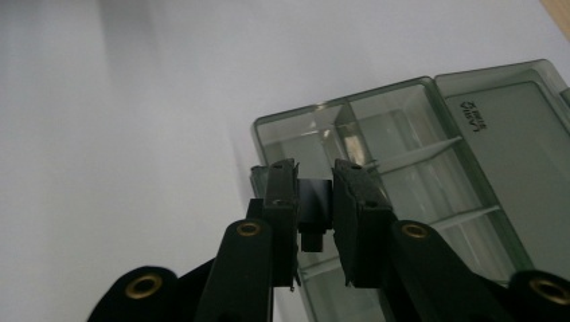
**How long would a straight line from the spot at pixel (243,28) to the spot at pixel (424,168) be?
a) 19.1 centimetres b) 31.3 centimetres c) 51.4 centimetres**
a

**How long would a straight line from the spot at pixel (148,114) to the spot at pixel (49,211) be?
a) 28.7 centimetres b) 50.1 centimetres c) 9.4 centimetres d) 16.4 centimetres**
c

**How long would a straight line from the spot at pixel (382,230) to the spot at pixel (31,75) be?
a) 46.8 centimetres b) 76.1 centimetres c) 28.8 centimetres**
c

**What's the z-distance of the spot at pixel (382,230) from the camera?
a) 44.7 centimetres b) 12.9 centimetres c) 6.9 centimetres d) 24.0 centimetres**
c

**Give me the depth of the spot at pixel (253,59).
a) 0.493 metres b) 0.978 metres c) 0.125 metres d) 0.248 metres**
d

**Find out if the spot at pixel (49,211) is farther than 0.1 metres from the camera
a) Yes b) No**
a

